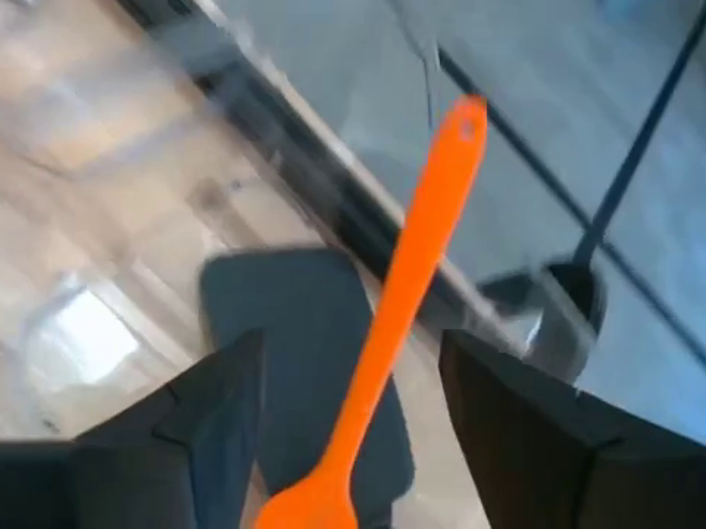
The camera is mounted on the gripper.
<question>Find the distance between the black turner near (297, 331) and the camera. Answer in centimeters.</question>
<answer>21.9cm</answer>
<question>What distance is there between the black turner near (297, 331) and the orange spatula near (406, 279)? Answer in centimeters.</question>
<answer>7.1cm</answer>
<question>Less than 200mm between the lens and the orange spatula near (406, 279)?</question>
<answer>yes</answer>
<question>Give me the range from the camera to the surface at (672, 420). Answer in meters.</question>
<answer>1.893m</answer>
